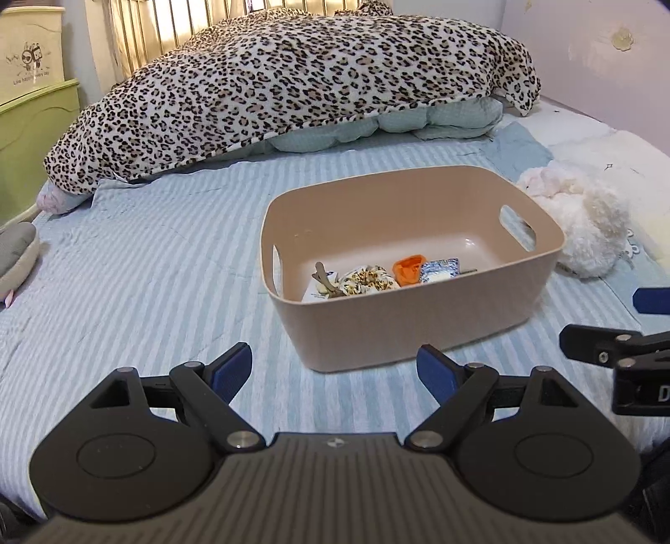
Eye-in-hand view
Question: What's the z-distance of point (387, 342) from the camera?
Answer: ~269 millimeters

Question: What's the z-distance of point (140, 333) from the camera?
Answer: ~353 millimeters

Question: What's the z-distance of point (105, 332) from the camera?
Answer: ~355 millimeters

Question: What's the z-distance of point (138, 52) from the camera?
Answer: ~1248 millimeters

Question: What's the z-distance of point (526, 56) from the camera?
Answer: ~610 millimeters

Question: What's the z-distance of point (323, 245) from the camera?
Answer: ~420 millimeters

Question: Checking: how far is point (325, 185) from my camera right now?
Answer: ~374 millimeters

